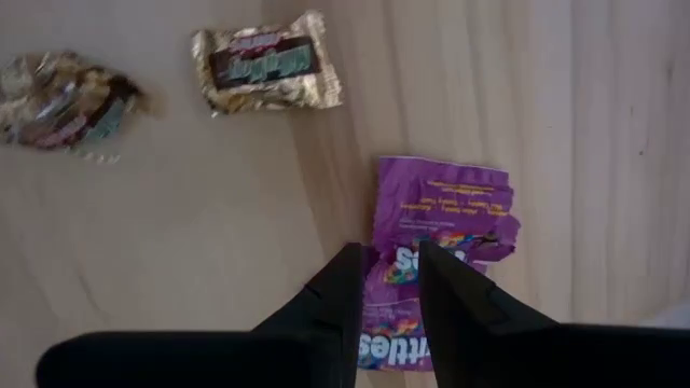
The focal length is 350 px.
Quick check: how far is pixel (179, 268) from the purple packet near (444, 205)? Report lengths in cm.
12.1 centimeters.
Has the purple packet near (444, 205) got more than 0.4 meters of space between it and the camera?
No.
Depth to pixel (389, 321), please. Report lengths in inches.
6.6 inches.
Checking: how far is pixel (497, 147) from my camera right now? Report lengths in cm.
17.6 centimeters.
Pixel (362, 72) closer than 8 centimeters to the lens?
No.
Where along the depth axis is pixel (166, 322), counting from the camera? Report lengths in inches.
6.0 inches.
